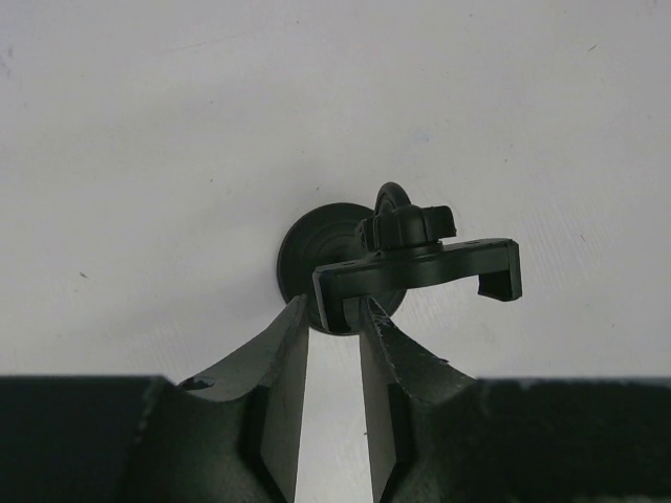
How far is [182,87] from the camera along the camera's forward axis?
35.7 cm

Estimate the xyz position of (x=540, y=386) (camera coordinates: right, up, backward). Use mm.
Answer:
(17, -11, -34)

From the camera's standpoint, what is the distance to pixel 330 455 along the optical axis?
32.8cm

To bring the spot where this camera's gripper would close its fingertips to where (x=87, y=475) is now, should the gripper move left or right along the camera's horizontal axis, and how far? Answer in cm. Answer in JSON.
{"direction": "left", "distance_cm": 1.7}

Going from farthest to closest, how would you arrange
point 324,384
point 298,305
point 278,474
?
point 324,384 → point 298,305 → point 278,474

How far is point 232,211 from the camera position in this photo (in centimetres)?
34.7

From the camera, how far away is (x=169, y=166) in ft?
1.136

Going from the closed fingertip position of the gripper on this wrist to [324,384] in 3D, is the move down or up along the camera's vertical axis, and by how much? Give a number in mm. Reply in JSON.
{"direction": "down", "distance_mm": 86}

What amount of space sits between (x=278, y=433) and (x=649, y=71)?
51.7 cm

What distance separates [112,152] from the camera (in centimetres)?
34.2

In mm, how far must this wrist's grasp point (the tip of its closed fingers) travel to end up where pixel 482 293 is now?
62

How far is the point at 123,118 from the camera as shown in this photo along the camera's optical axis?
34.7 cm

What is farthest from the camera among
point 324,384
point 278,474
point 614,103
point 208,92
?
point 614,103

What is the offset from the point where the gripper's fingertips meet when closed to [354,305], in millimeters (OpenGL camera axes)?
(8, 0, -2)

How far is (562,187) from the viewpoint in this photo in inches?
15.14

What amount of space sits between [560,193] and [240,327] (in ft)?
1.033

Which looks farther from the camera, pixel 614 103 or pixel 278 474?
pixel 614 103

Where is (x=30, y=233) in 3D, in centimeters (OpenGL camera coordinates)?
(-24.6, 2.0, -32.6)

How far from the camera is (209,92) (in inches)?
14.15

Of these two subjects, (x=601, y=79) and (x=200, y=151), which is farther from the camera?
(x=601, y=79)

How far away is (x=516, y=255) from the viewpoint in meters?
0.156

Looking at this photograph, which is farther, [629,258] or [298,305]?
[629,258]

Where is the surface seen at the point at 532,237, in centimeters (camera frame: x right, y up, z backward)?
(17.8, 1.9, -37.4)

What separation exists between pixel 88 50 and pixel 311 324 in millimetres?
304

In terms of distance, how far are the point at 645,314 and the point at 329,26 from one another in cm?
39.7

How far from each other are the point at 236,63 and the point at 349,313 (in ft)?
0.997

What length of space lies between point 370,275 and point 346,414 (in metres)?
0.223
